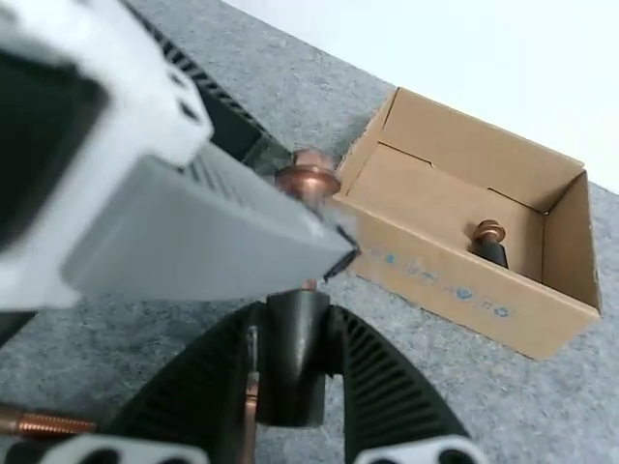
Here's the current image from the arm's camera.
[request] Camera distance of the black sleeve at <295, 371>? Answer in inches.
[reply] 4.5 in
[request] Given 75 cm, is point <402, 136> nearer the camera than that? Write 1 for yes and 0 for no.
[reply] 1
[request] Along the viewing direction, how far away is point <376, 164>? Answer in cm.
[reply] 34.5 cm
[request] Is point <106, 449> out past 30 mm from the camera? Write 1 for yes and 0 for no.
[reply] 1
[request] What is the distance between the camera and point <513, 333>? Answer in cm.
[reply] 23.7 cm
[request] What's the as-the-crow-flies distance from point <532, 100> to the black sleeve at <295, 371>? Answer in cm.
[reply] 37.3 cm
